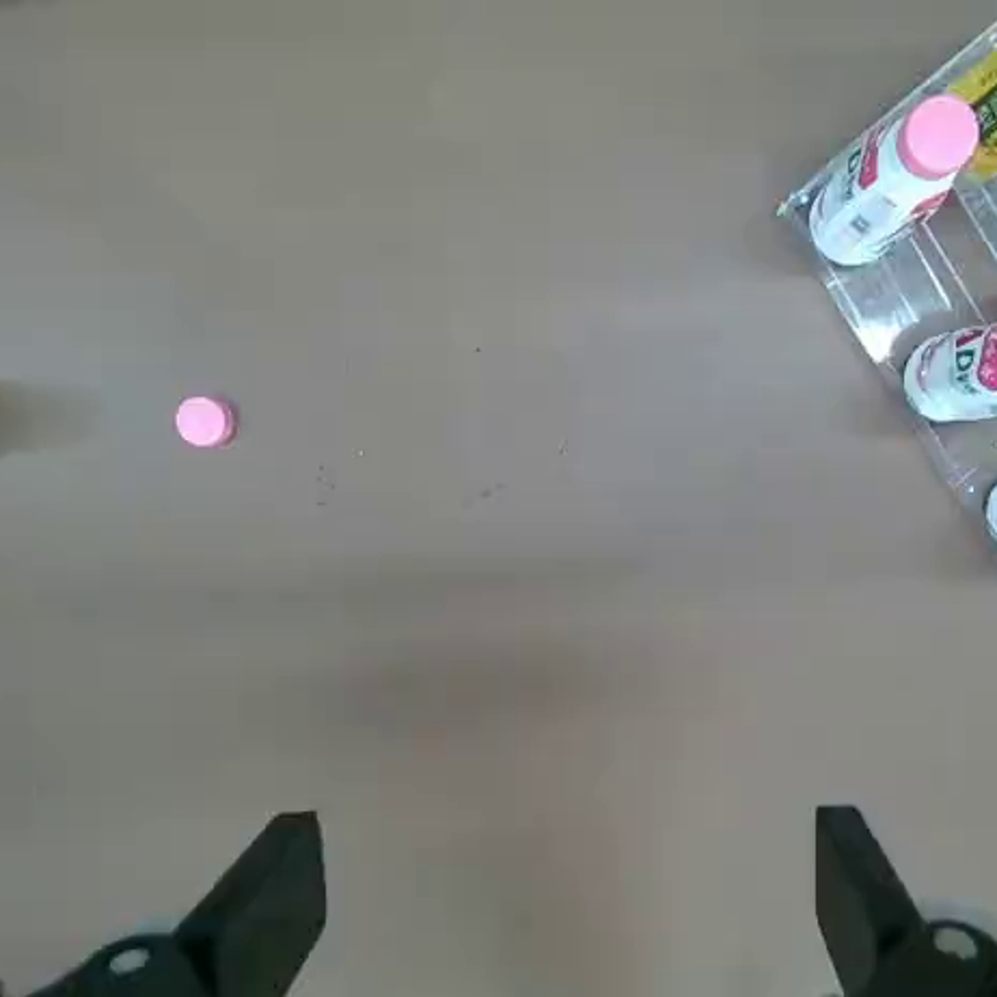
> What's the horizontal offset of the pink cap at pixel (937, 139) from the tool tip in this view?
17.6 cm to the right.
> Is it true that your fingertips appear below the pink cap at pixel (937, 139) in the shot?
Yes.
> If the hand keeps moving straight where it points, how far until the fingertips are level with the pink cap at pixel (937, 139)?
31.7 cm.
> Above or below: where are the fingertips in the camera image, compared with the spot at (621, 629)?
Below.
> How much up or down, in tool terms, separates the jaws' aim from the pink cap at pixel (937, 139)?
22.4 cm up.
